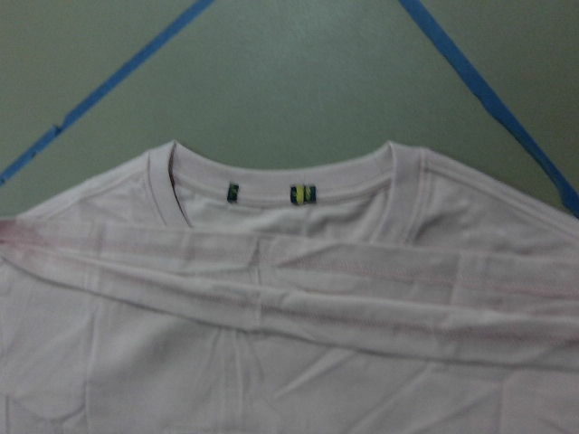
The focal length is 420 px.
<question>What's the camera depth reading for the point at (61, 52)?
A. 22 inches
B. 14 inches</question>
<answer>B</answer>
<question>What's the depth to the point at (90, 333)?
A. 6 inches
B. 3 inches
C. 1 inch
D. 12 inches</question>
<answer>D</answer>
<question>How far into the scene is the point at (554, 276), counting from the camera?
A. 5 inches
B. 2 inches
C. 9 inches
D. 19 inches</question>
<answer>C</answer>
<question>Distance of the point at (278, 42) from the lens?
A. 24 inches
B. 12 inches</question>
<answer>B</answer>
